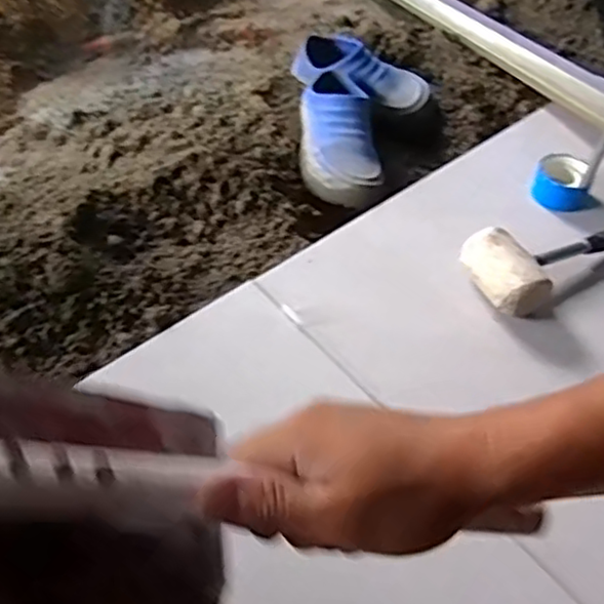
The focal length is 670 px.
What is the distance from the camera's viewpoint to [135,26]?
4.430ft

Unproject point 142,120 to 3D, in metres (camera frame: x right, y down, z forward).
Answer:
(-0.278, -0.315, 1.124)

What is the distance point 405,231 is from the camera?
0.917 meters

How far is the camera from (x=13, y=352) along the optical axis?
0.770 metres

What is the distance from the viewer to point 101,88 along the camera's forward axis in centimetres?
125.7

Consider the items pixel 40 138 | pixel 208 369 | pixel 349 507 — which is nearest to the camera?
pixel 349 507

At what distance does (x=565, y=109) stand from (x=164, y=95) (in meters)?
0.694

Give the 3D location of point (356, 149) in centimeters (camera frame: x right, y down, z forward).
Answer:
(7.9, -22.6, 97.5)

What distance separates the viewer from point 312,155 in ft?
3.256

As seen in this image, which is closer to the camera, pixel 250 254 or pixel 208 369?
pixel 208 369

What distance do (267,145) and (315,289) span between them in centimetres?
27.9

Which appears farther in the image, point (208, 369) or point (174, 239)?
point (174, 239)

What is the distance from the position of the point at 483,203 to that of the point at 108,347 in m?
0.554

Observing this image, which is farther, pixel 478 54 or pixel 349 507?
pixel 478 54

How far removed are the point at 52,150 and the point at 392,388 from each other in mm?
739

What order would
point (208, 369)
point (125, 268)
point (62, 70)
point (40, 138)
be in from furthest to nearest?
point (62, 70) → point (40, 138) → point (125, 268) → point (208, 369)

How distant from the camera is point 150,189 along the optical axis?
0.930 metres

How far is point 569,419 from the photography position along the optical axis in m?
0.303

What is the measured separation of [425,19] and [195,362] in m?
0.925

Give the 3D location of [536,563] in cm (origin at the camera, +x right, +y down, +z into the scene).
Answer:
(21.3, 23.7, 63.6)

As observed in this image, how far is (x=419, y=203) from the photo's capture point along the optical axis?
947 mm

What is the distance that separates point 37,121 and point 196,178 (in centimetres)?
43.0

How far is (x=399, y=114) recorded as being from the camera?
1063mm
